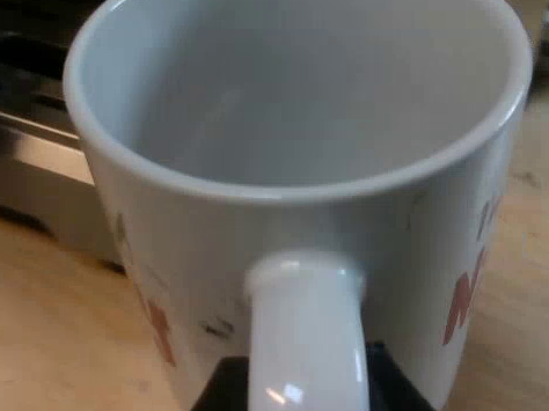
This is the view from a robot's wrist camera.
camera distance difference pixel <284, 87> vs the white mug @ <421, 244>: 59 mm
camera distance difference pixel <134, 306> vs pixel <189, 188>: 188 mm
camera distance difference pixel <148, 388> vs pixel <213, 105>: 94 mm
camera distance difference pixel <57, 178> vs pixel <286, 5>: 111 mm
